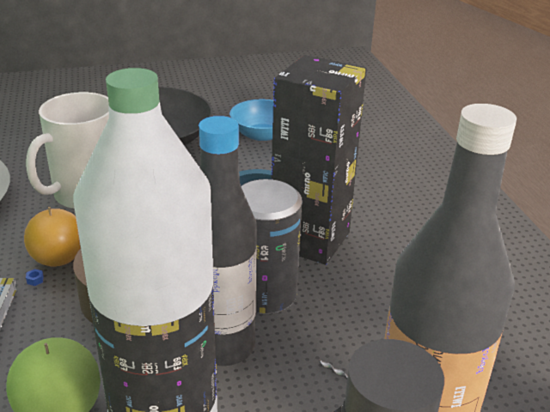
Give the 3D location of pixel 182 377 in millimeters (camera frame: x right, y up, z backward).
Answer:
(-66, -122, -495)

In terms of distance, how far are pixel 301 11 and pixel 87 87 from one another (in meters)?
0.401

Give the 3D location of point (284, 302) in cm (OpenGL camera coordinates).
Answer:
(1.0, -9.6, -69.2)

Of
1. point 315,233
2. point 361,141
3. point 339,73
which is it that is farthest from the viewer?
point 361,141

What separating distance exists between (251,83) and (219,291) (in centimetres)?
63.6

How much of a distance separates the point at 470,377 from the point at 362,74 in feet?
1.102

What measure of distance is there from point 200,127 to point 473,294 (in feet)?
0.766

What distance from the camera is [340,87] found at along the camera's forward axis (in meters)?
0.660

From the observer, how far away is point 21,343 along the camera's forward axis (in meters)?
0.653

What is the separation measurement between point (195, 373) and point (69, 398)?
114mm

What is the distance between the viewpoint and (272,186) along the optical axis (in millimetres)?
667

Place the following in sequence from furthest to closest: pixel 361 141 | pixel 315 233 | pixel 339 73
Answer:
pixel 361 141
pixel 315 233
pixel 339 73

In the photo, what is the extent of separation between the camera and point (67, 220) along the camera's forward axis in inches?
28.73

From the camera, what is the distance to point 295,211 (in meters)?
0.639

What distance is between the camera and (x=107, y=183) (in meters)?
0.415

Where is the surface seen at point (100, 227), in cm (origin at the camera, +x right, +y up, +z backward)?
(-10.6, -1.3, -42.0)

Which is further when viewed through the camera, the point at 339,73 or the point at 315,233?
the point at 315,233

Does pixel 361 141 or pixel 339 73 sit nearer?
pixel 339 73

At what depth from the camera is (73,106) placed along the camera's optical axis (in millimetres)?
855

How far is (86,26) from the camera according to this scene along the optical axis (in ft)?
3.834

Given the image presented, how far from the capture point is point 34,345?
563 mm

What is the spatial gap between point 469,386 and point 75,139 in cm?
51.7
